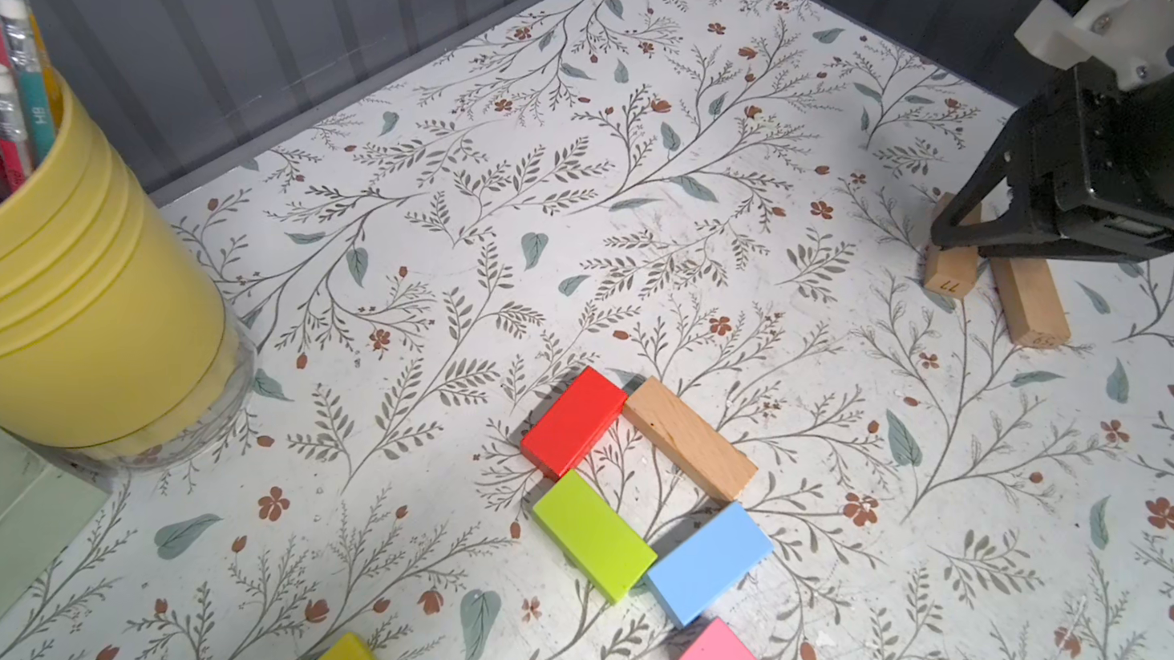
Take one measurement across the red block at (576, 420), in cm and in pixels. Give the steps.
Actual size ≈ 6.1 cm
Edges: (537, 465), (611, 382)
Size in pixels = sqrt((611 - 537)^2 + (465 - 382)^2) = 111 px
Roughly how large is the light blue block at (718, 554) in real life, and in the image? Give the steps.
Actual size ≈ 6.1 cm
Edges: (661, 602), (755, 524)
Size in pixels = sqrt((755 - 661)^2 + (602 - 524)^2) = 122 px
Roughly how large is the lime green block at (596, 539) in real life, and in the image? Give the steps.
Actual size ≈ 5.9 cm
Edges: (549, 491), (637, 581)
Size in pixels = sqrt((637 - 549)^2 + (581 - 491)^2) = 126 px
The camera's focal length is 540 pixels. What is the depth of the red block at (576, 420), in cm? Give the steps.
Distance from the camera = focal length * actual size / size in pixels = 540 * 6.1 / 111 = 29.7 cm
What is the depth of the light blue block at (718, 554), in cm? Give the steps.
Distance from the camera = focal length * actual size / size in pixels = 540 * 6.1 / 122 = 27.0 cm
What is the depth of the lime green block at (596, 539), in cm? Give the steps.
Distance from the camera = focal length * actual size / size in pixels = 540 * 5.9 / 126 = 25.3 cm
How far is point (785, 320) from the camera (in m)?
0.346
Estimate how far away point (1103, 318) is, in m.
0.348
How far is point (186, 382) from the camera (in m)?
0.263
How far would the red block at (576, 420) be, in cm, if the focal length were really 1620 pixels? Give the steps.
Distance from the camera = focal length * actual size / size in pixels = 1620 * 6.1 / 111 = 89.0 cm
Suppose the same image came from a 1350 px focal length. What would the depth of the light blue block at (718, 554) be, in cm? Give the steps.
Distance from the camera = focal length * actual size / size in pixels = 1350 * 6.1 / 122 = 67.5 cm
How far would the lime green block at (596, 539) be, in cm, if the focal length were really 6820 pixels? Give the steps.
Distance from the camera = focal length * actual size / size in pixels = 6820 * 5.9 / 126 = 319.3 cm
